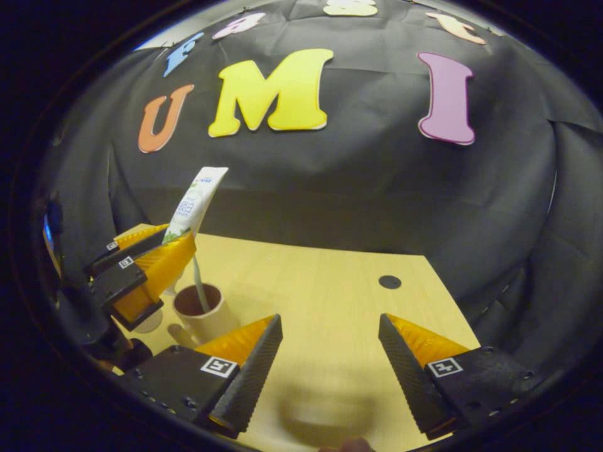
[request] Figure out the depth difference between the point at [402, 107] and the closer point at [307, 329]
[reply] The point at [402, 107] sits 0.056 m further back.
